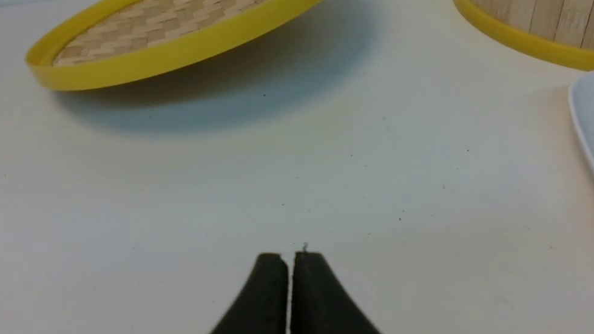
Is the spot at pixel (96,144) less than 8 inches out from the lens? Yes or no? No.
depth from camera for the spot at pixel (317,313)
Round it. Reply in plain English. Roughly 3 inches.
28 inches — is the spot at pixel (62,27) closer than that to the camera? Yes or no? Yes.
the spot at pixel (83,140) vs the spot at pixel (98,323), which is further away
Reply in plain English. That's the spot at pixel (83,140).
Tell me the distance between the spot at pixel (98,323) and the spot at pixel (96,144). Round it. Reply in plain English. Approximately 6 inches.
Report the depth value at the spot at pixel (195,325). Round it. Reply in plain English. 10 inches or so.
